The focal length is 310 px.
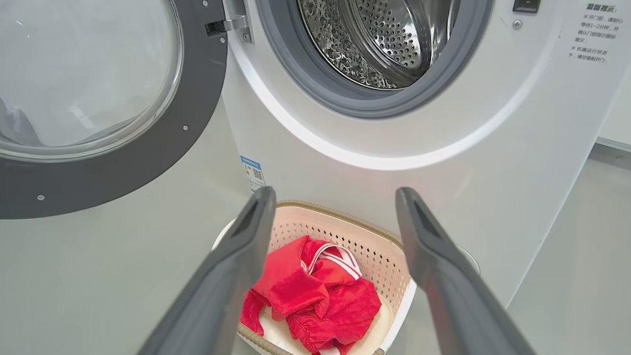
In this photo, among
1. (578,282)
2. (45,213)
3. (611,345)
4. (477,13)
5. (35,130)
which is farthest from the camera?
(578,282)

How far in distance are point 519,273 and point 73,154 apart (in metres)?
0.582

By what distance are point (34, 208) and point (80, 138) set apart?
102 millimetres

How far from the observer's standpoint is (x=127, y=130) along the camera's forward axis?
39.6cm

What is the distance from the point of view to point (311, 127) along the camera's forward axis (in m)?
0.514

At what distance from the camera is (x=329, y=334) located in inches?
16.74

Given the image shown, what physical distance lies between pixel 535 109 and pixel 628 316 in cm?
45.5

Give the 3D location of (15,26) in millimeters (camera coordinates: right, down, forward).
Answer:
(-293, -147, 288)

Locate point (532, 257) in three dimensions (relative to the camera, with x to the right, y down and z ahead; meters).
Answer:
(0.272, 0.101, 0.383)

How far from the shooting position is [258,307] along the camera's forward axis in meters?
0.489

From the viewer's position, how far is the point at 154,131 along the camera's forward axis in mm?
426

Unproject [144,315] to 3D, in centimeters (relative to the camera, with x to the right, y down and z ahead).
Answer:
(-29.8, 24.1, 54.7)

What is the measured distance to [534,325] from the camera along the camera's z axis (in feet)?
1.571

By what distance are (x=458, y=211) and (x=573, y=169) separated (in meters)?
0.140

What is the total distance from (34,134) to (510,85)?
1.656 feet

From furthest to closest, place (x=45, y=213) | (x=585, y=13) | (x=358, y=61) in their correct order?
(x=358, y=61)
(x=45, y=213)
(x=585, y=13)

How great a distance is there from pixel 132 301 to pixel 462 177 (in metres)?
0.595

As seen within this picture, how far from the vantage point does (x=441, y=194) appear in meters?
0.409

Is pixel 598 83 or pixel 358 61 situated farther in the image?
pixel 358 61

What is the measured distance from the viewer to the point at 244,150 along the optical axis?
0.650m

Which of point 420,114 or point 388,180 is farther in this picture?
point 388,180

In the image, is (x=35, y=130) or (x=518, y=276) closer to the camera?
(x=35, y=130)

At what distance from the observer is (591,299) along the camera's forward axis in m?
0.503
